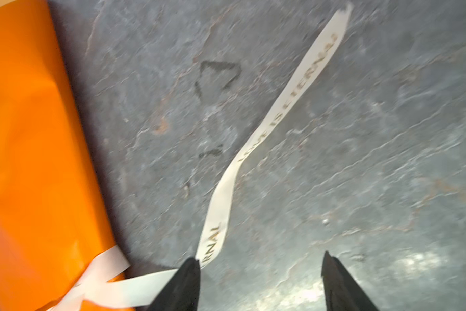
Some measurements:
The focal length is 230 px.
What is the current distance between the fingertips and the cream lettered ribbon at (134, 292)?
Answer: 21.6 cm
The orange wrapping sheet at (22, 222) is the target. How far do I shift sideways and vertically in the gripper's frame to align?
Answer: left 25.6 cm / down 9.8 cm
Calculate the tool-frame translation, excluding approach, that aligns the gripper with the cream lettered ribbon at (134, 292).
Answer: left 12.9 cm / down 15.1 cm
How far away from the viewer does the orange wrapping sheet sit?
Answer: 24.5 cm
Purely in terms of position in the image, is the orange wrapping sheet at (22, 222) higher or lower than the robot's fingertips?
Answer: higher
